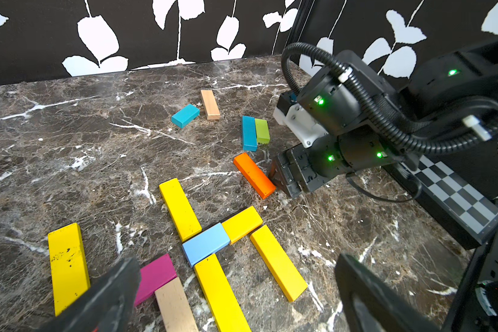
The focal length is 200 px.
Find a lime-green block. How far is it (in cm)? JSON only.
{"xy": [262, 131], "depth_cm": 45.5}
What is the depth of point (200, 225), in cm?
29.1
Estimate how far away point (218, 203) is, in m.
0.336
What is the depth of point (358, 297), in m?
0.080
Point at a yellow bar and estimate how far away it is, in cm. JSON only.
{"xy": [71, 282], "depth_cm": 22.3}
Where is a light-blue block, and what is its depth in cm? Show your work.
Location: (212, 240)
Edge pixels: (186, 255), (225, 232)
Apparent size = √((225 − 186)² + (255 − 232)²) = 45 px
Actual size ≈ 5.9 cm
Distance from the camera = focal length × actual size / apparent size = 200 × 5.9 / 45 = 26.2 cm
